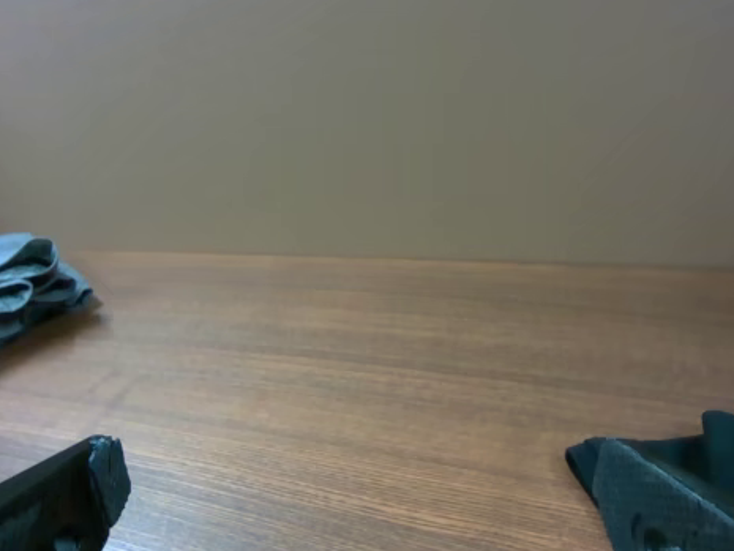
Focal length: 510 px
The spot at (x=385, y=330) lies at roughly 50.1 centimeters from the camera.
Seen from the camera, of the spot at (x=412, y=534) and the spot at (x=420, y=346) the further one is the spot at (x=420, y=346).
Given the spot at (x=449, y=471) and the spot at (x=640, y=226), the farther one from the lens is the spot at (x=640, y=226).
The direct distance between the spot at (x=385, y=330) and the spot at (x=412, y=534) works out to 22.8 centimeters.
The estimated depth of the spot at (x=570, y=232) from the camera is 57.3 centimeters.
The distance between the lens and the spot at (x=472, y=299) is 53.9 centimeters.
